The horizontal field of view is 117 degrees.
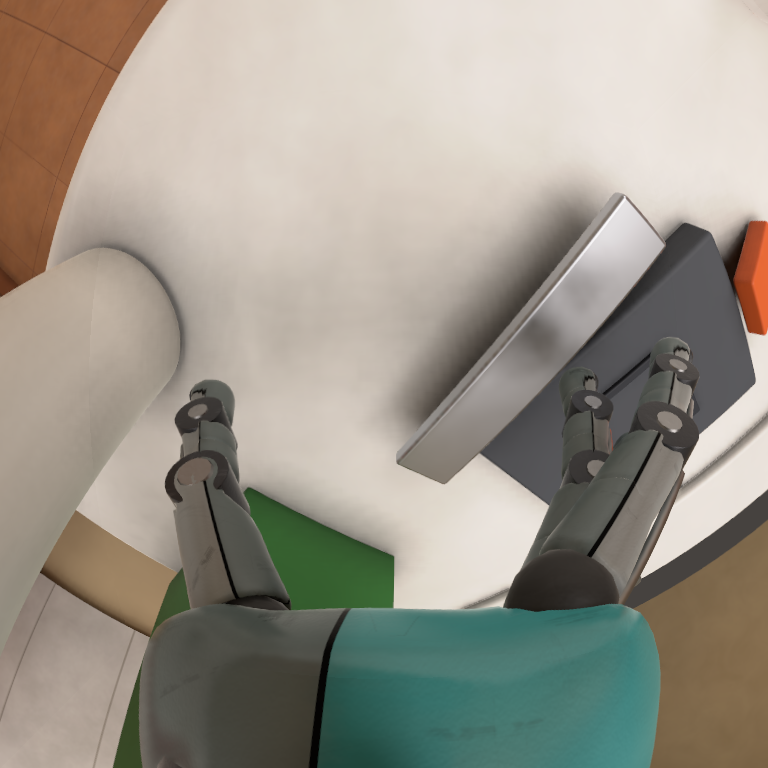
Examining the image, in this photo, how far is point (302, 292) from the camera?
0.534 ft

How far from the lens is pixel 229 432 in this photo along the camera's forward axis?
0.104 m

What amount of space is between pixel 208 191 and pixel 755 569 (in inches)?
156.03

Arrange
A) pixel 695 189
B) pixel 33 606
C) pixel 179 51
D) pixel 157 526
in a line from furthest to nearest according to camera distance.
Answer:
pixel 33 606 → pixel 157 526 → pixel 695 189 → pixel 179 51

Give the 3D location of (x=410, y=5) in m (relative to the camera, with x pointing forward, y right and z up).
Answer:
(0.091, 0.010, 0.145)

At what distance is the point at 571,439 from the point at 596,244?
72 millimetres

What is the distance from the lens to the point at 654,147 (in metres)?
0.113

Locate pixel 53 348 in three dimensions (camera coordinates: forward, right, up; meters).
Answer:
(0.093, -0.113, 0.012)

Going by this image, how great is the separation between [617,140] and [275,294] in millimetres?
169

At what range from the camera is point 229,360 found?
18.4cm

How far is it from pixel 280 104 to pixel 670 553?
469 mm

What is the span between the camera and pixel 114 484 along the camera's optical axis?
0.255 meters

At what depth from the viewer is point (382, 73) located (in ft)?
0.358

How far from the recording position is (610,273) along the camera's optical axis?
117 millimetres

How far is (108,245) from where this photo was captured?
14.7 cm

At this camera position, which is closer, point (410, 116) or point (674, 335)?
point (410, 116)

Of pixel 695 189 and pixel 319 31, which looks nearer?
pixel 319 31

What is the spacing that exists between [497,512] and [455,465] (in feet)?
0.334

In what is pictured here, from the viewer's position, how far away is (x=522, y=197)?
135 mm

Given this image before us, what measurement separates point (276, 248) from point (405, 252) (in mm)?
56

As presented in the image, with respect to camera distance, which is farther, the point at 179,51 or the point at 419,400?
the point at 419,400

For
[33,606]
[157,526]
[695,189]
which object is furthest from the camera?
[33,606]

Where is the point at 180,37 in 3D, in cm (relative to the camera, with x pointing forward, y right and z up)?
(9.4, -8.7, 14.7)
